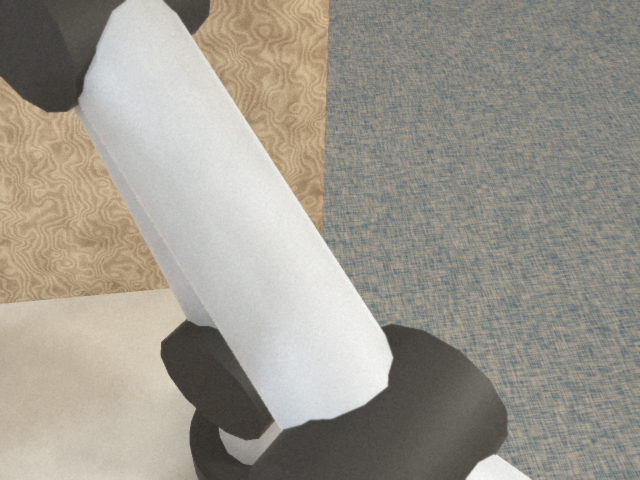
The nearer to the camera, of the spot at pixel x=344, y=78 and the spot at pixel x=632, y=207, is the spot at pixel x=632, y=207.
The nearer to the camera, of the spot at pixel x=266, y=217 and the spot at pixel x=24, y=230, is the spot at pixel x=266, y=217.
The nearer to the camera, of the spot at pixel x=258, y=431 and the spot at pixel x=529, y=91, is the spot at pixel x=258, y=431.
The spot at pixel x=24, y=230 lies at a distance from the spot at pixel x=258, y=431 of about 0.28 meters.
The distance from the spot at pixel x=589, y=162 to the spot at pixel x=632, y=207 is 0.18 meters.
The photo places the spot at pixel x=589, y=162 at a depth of 2.03 meters.
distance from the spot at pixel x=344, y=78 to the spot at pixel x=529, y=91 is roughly 0.54 meters
